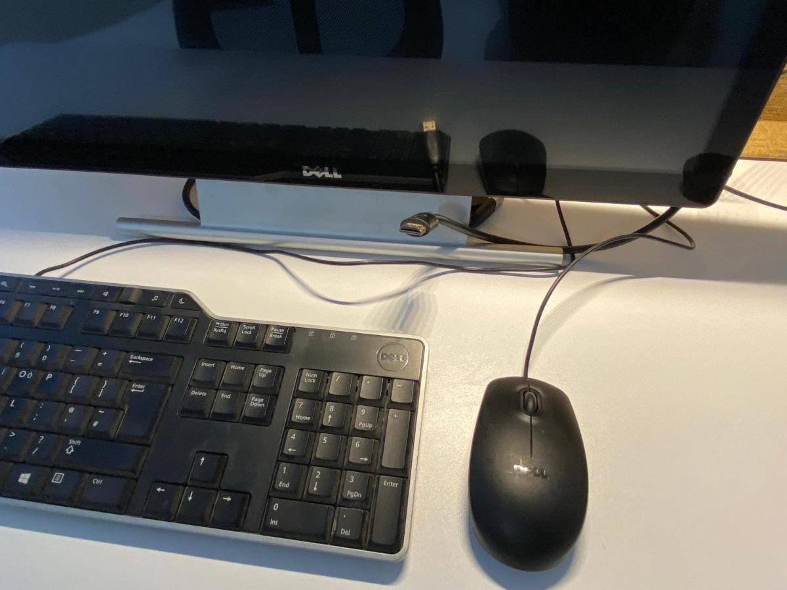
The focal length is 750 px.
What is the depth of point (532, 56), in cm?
45.3
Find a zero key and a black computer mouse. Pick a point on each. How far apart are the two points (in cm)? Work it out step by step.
Zero key: at (298, 519), depth ≈ 40.9 cm
Black computer mouse: at (526, 474), depth ≈ 41.0 cm
Gap in the image plane ≈ 12.7 cm
Depth gap = 41.0 − 40.9 = 0.1 cm
Distance = √(gap in the image plane² + depth gap²) = √(12.7² + 0.1²) = 12.7 cm
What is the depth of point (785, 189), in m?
0.616
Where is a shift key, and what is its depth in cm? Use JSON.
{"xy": [101, 456], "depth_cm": 43.5}
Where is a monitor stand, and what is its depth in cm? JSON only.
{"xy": [331, 224], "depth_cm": 57.5}
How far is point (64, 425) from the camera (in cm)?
44.5
